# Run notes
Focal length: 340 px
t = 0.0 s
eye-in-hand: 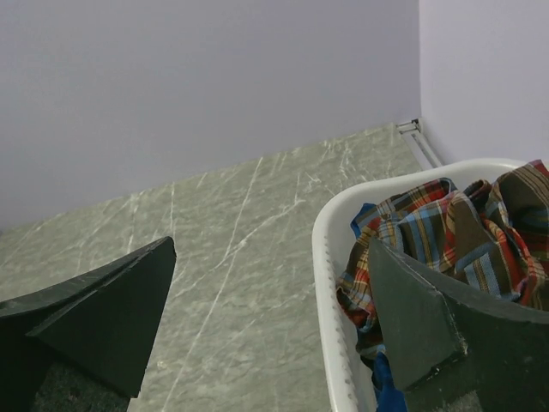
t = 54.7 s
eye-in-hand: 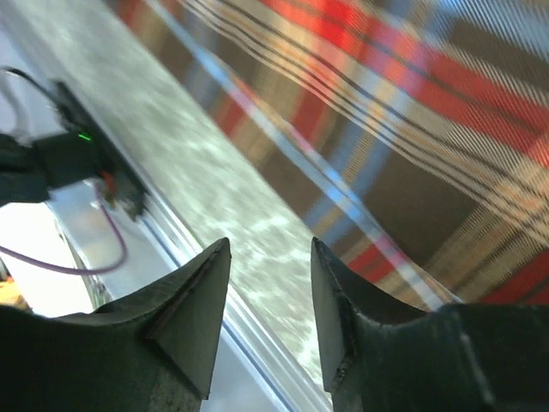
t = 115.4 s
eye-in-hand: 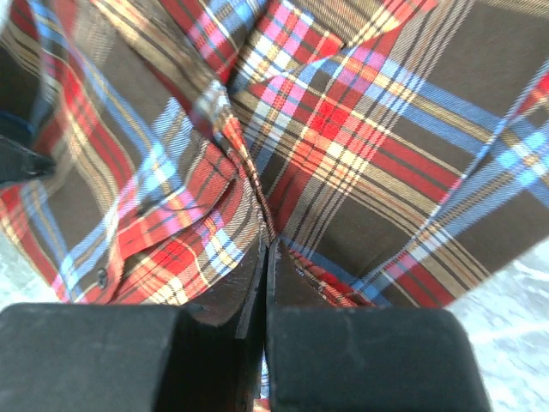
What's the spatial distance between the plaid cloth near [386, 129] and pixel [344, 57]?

4.1 cm.

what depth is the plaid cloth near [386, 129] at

17.2 cm.

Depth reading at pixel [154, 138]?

17.4 cm.

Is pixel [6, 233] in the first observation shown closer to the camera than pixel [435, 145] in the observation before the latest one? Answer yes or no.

No.

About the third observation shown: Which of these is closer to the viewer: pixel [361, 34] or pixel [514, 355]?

Pixel [361, 34].

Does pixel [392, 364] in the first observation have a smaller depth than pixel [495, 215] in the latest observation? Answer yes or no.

Yes.

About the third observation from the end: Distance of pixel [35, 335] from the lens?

6.7 cm.

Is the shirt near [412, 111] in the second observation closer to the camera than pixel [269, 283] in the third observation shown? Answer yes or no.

No.

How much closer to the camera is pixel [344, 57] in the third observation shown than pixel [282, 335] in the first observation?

32.7 cm.

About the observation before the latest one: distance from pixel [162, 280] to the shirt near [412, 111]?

10.4 cm.

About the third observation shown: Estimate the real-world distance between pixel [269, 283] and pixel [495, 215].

13.9 cm.

